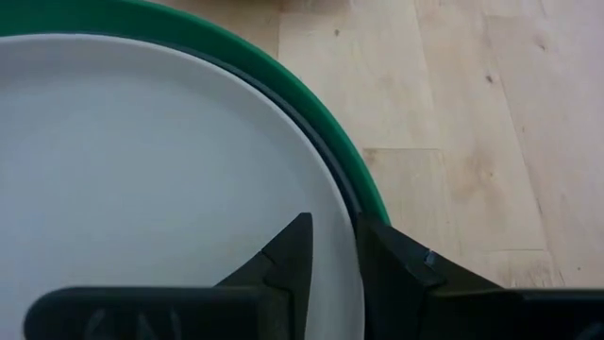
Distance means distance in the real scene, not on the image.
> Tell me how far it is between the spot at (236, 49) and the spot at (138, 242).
9.1 centimeters
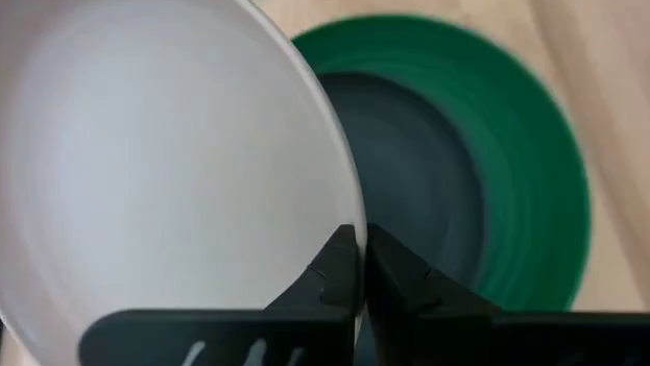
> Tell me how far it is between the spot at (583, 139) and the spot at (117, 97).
27.6 centimeters
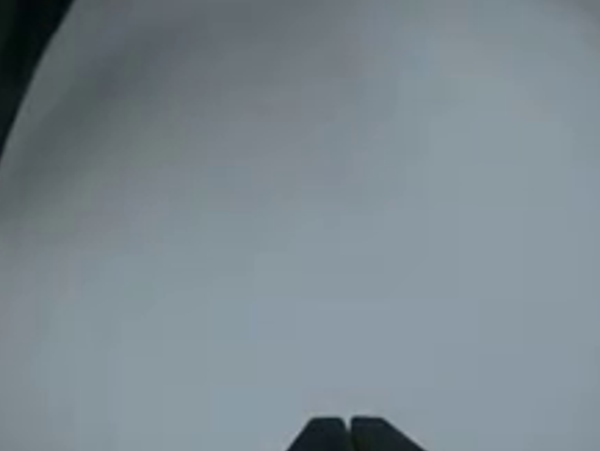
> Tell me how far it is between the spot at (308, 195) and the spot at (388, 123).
2.7 centimeters
